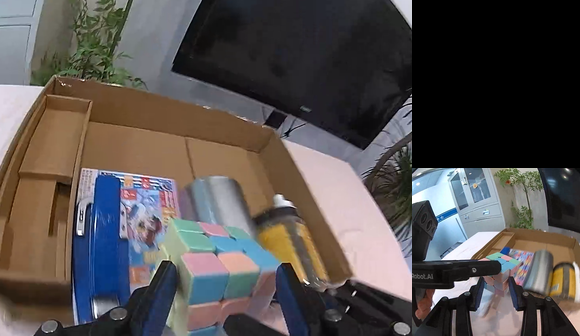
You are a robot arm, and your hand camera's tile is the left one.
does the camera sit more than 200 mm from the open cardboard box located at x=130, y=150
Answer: Yes.
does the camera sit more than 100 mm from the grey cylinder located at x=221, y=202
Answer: Yes.
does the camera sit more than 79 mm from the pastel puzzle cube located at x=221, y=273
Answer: Yes.
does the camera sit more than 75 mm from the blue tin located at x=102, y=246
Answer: Yes.
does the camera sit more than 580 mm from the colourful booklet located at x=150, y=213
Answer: No.
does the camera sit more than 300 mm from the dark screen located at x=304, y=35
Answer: Yes.
